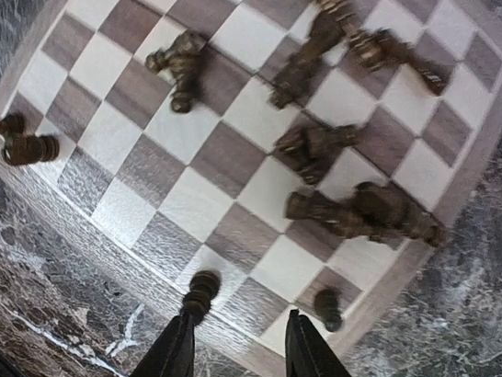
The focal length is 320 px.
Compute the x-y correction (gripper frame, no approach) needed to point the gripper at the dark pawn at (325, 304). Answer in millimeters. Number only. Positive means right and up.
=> [46, -44]
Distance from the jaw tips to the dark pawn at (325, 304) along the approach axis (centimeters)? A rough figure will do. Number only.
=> 5
